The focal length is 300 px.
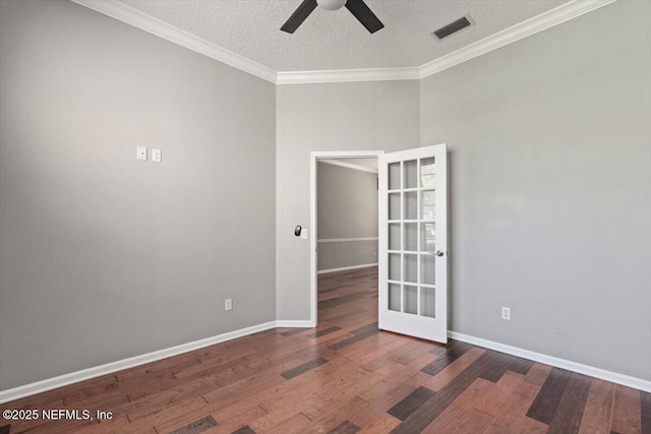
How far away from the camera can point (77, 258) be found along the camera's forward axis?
2.40 metres

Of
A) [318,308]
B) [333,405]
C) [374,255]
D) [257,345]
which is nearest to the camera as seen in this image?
[333,405]

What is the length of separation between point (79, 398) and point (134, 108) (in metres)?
2.35

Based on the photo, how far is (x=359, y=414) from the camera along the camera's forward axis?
197 cm

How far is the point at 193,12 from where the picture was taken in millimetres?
2643

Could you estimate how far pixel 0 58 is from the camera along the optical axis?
2.12m

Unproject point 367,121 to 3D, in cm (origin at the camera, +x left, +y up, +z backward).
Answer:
(-52, 117, -366)

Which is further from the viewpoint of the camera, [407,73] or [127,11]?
[407,73]

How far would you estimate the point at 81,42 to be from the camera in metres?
2.44

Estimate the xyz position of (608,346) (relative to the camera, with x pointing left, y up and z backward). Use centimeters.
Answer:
(-225, -103, -238)

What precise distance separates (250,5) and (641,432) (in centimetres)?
406

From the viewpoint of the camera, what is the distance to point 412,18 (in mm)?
2723

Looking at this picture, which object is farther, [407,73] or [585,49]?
[407,73]

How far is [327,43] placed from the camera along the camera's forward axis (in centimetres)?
307

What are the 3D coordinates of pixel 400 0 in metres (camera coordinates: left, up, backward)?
(-0.62, 1.80, -2.49)

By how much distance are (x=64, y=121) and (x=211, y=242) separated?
1548mm

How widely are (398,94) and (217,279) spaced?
2999mm

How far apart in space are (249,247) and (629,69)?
12.3 feet

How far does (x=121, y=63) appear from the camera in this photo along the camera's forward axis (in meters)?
2.62

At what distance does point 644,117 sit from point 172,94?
3.98m

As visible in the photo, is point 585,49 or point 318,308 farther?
point 318,308

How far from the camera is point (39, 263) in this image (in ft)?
7.39

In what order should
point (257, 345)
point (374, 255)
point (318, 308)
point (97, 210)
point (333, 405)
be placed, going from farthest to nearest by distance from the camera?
1. point (374, 255)
2. point (318, 308)
3. point (257, 345)
4. point (97, 210)
5. point (333, 405)
